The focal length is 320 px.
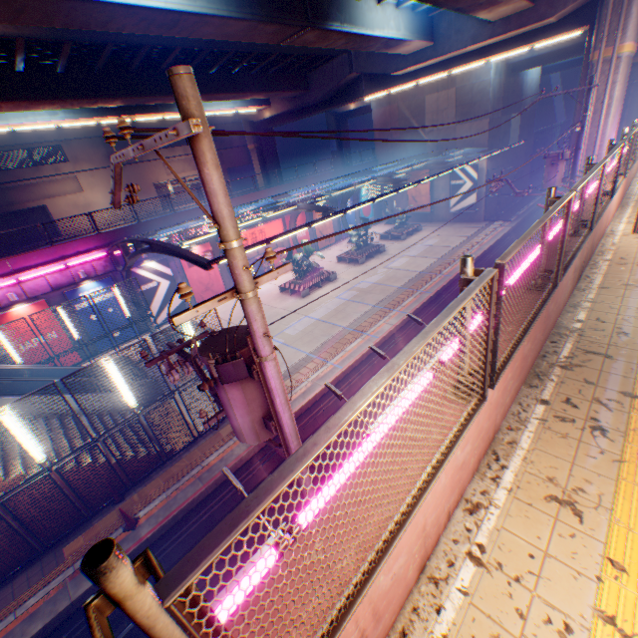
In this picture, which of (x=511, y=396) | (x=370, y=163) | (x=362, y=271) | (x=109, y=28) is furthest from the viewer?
(x=370, y=163)

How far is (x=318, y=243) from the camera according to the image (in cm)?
3297

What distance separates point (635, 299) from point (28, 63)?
25168 mm

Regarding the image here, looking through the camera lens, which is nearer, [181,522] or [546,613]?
[546,613]

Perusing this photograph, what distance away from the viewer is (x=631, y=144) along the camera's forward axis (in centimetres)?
820

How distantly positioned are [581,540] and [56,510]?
12955mm

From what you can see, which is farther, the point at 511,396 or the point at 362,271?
the point at 362,271

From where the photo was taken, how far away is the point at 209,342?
445cm

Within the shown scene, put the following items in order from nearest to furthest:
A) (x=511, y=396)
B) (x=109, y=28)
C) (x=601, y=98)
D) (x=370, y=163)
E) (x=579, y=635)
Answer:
(x=579, y=635)
(x=511, y=396)
(x=109, y=28)
(x=601, y=98)
(x=370, y=163)

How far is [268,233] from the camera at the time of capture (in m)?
28.2

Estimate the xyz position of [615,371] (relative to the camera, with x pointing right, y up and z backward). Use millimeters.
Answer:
(3871, -683, -4164)

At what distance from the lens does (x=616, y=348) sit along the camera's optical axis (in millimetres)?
4531

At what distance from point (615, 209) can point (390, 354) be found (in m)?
10.7

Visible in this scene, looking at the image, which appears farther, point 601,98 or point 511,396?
point 601,98

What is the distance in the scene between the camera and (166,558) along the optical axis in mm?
9984

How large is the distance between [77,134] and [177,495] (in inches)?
1569

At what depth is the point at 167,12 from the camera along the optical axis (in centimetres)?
1005

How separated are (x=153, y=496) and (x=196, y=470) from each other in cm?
152

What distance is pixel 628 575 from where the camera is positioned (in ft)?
7.84

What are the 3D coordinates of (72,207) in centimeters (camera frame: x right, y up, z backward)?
(-2666, 1201, -3447)

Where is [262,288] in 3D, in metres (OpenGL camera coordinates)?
(-4.73, 2.55, -26.78)

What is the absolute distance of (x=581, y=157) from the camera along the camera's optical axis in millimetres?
18047

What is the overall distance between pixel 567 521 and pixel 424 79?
28190 millimetres
